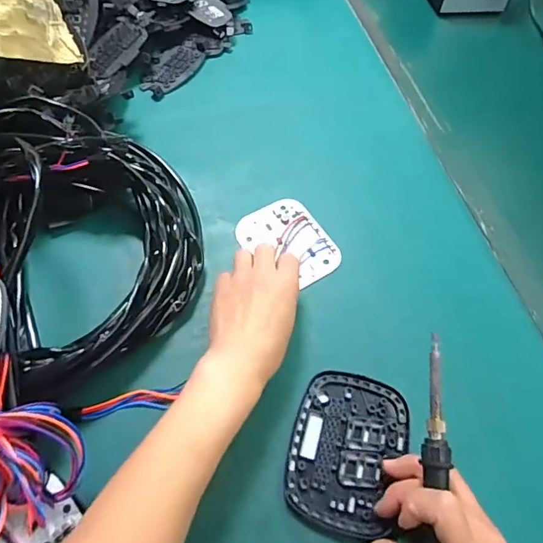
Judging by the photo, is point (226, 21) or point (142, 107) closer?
point (142, 107)

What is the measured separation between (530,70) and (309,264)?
526mm

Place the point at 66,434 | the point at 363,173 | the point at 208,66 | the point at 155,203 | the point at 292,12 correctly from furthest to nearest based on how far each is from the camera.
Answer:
the point at 292,12 > the point at 208,66 > the point at 363,173 > the point at 155,203 > the point at 66,434

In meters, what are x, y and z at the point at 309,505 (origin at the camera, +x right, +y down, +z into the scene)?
(0.030, 0.167, 0.364)

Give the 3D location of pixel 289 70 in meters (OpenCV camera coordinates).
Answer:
(0.028, -0.295, 0.631)

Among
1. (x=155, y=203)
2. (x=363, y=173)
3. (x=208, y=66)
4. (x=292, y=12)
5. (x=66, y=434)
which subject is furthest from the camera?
(x=292, y=12)

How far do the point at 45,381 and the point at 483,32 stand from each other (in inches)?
31.81

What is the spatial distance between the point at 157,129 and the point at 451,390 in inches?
18.62

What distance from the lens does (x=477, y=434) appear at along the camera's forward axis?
52.7 centimetres

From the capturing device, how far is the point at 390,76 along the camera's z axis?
628mm

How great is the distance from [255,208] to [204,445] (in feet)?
0.869

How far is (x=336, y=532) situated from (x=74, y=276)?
1.043 feet

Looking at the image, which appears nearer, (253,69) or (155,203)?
(155,203)

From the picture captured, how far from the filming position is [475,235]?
1.604 feet

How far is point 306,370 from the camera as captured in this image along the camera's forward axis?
41.3cm

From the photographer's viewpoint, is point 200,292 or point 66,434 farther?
point 200,292

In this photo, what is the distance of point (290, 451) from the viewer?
0.380 meters

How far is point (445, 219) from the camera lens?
0.509 metres

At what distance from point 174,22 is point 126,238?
0.357 metres

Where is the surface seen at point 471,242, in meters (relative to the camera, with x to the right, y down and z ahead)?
(0.221, -0.035, 0.490)

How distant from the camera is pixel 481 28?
72.5cm

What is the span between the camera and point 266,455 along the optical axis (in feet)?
1.243

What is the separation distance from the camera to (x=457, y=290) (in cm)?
51.6
